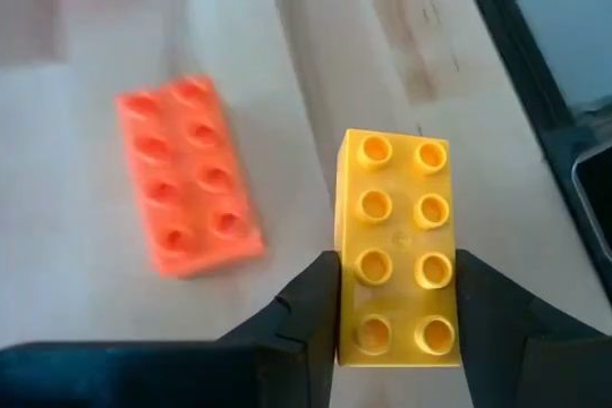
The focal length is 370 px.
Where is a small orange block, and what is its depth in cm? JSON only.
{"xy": [192, 192], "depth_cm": 11.6}
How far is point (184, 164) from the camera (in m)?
0.118
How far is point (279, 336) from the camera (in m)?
0.060
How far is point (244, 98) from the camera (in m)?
0.149
